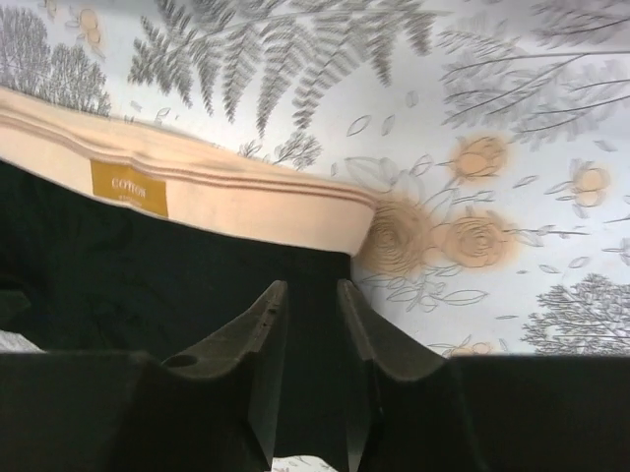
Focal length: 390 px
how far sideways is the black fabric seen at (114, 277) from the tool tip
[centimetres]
I'd say 13.5 cm left.
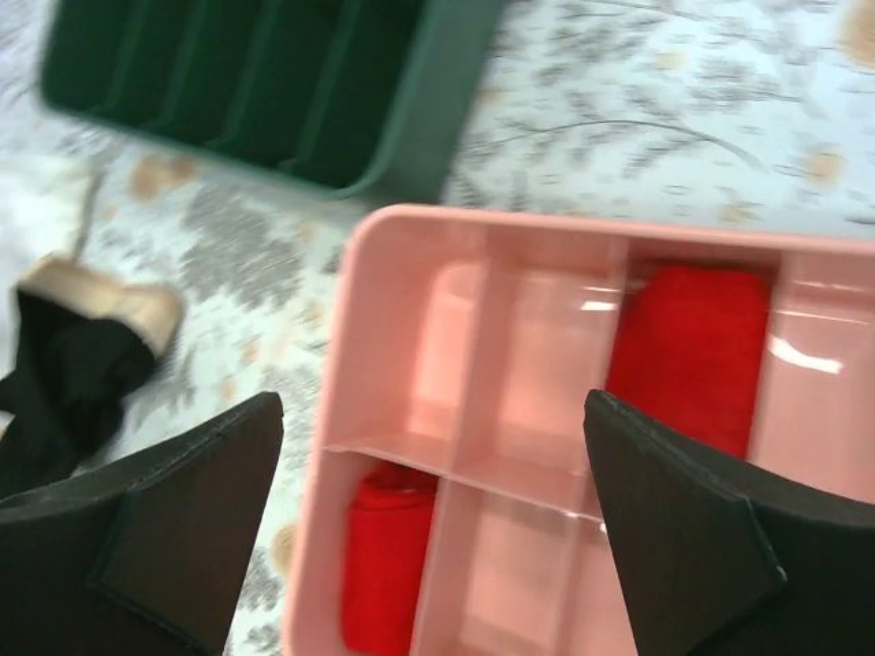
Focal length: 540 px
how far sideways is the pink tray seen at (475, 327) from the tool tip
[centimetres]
I'd say 2.0 cm right.
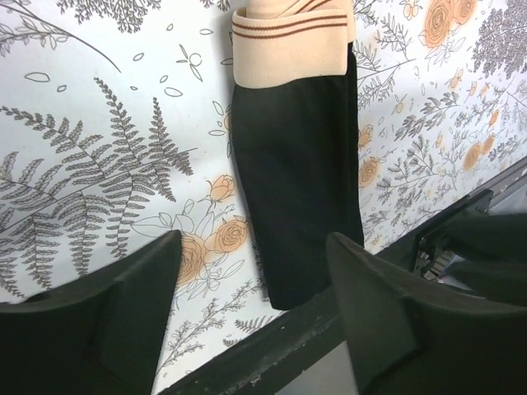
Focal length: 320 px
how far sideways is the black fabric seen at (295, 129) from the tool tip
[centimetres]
I'd say 2.6 cm right.
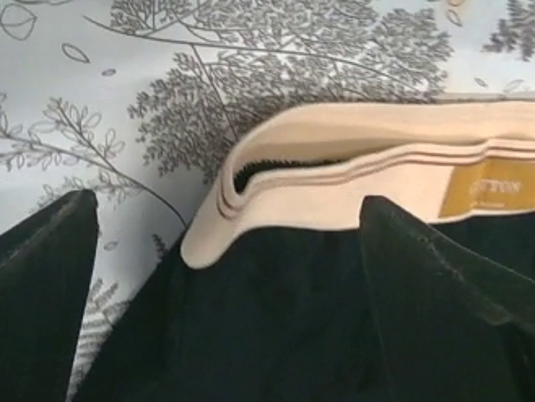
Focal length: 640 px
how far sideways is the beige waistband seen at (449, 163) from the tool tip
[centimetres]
I'd say 8.5 cm right.
